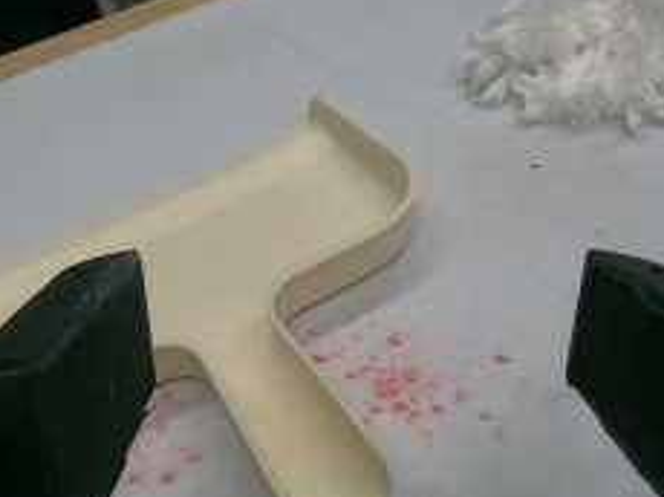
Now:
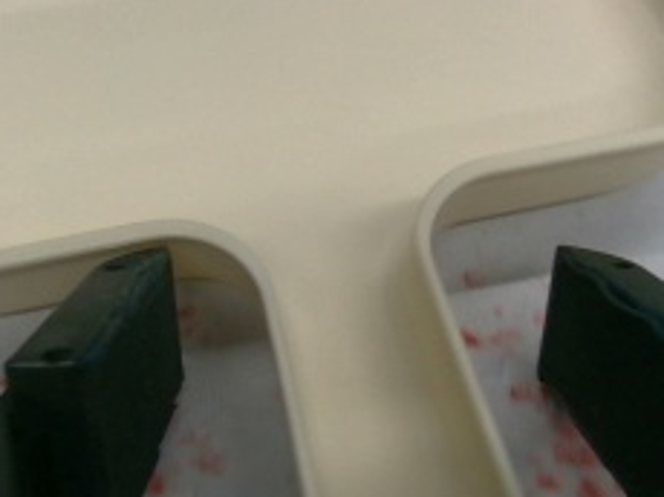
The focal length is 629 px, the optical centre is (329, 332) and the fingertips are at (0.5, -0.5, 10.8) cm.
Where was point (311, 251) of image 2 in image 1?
[228, 347]
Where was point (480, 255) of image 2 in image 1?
[316, 320]
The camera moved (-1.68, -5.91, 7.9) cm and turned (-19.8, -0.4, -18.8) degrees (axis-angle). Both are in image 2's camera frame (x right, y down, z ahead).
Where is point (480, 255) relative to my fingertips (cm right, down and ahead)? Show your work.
Match in image 1: (316, 320)
Lens distortion: small
With the camera's turn undone = (316, 320) rotated by (19.8, 0.4, 18.8) degrees = (362, 93)
Disparity in y = 93 − 255 = -162 px
Pixels from centre = 93 − 332 = -239 px
Depth = (focal length × move down − pixels from centre × move ahead) / disparity = (629 × (-5.91) − (-239) × 7.9) / (-162) = (-3717.39 − (-1888.1)) / (-162) = -1829.29 / (-162) = 11.3 cm
Right of the camera = (x − centre x) × depth / focal length = (480 − 329) × 11.3 / 629 = 2.7 cm
Down from the camera = (y − centre y) × depth / focal length = (255 − 332) × 11.3 / 629 = -1.4 cm
From the fingertips = (right, down, depth) − fingertips = (2.7, -1.4, 11.3) − (0.5, -0.5, 10.8) = (2.2, -0.9, 0.5) cm
Would the fingertips close on that exact spot? maybe
